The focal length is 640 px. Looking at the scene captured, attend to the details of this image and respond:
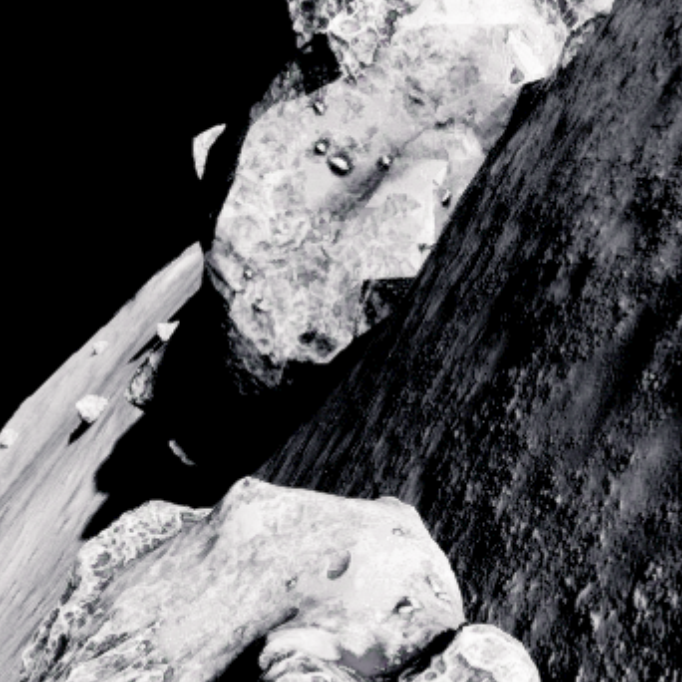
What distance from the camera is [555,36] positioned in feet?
49.0

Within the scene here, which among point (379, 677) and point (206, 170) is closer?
point (379, 677)

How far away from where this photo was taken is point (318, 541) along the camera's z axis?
534 centimetres

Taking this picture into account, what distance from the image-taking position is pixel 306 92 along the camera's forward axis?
14.7 metres

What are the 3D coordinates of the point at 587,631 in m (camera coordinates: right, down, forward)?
(1.62, 1.90, 4.04)

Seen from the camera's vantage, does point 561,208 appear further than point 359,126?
No

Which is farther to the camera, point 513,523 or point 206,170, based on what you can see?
point 206,170

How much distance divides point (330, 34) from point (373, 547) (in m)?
12.1

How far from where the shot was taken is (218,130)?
35.6 meters

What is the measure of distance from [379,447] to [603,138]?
6.39m

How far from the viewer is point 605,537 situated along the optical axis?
176 inches

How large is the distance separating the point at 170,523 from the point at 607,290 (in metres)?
5.72

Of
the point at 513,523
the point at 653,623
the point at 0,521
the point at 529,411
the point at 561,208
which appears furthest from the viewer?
the point at 0,521

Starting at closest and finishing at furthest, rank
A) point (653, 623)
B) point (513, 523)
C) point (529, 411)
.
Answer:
point (653, 623)
point (513, 523)
point (529, 411)

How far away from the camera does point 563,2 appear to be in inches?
597

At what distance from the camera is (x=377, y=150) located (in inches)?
573

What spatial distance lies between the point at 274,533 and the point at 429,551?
4.67 ft

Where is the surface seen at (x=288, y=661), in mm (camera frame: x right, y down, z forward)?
(-248, 1580, 3157)

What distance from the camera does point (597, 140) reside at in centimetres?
1066

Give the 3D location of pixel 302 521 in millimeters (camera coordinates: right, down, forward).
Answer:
(-324, 1611, 5709)

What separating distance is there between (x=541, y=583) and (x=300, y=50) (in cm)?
1316

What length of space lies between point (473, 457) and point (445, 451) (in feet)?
2.80

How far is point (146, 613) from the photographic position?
5.60 m
